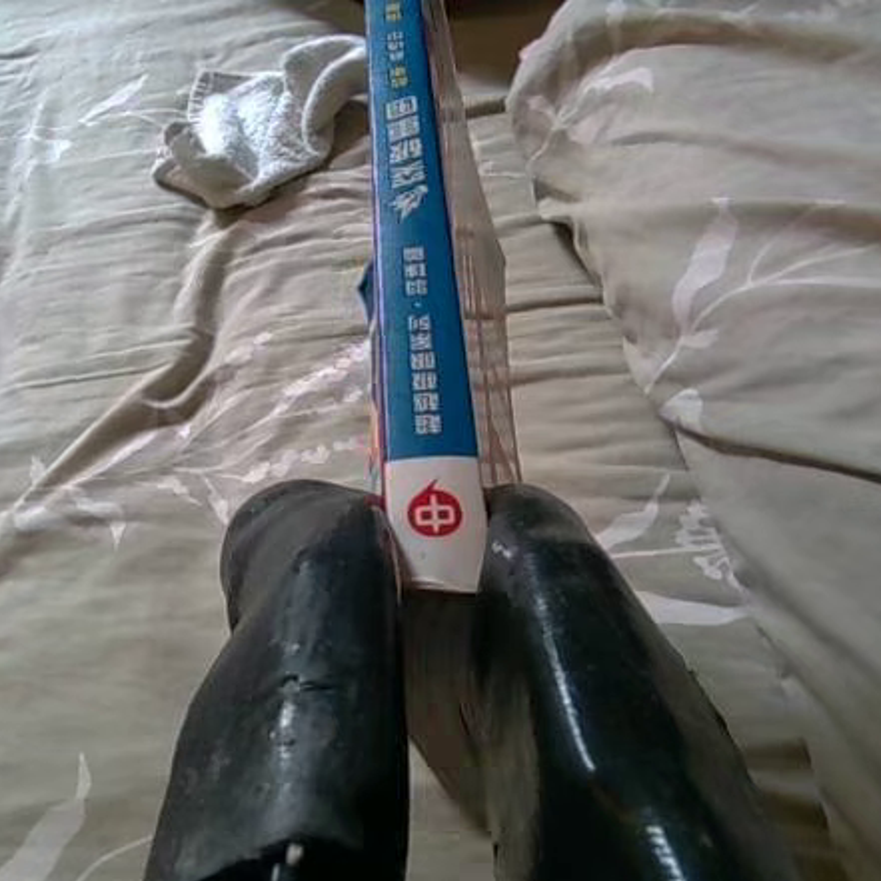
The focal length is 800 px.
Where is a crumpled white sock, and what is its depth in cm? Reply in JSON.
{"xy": [254, 126], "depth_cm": 60.4}
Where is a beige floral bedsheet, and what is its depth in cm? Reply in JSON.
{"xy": [56, 502], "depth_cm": 44.8}
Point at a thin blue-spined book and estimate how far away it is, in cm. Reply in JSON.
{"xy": [424, 300], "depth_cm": 11.0}
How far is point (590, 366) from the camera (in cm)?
44.8
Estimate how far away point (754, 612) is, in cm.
32.7
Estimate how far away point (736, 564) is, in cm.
33.7
